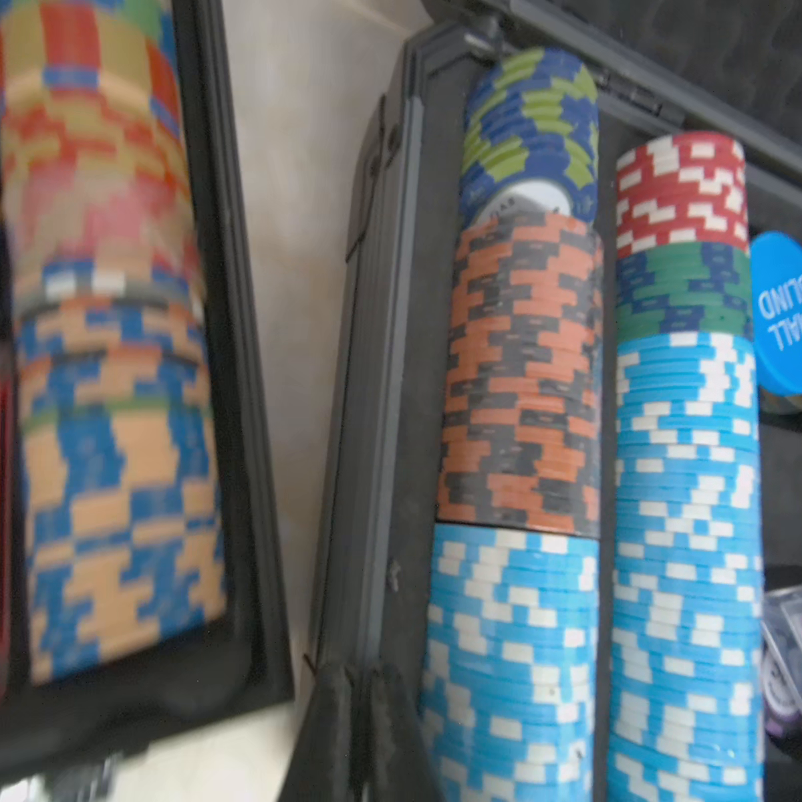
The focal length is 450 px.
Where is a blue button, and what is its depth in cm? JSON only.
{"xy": [792, 302], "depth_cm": 16.3}
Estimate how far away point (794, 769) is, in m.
0.15
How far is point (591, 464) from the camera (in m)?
0.10
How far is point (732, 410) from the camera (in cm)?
11.3
